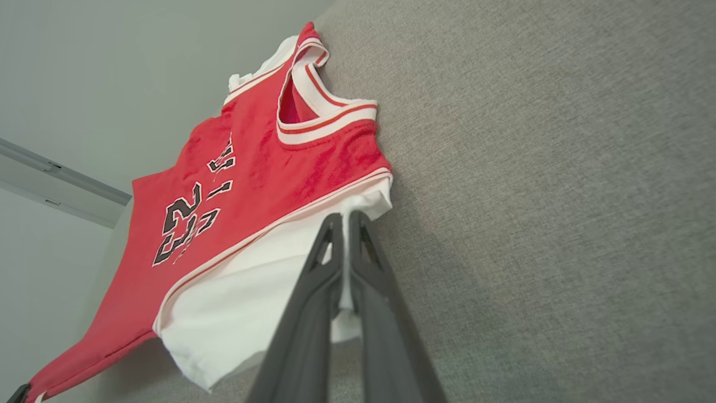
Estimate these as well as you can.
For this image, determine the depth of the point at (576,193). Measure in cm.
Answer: It's 14.8 centimeters away.
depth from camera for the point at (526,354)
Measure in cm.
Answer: Estimated at 14.1 centimeters.
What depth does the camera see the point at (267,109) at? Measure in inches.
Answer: I'd say 12.6 inches.
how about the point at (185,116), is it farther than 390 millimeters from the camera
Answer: Yes
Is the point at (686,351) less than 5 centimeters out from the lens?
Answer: No
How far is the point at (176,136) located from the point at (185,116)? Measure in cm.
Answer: About 8.3 centimeters, straight-line.
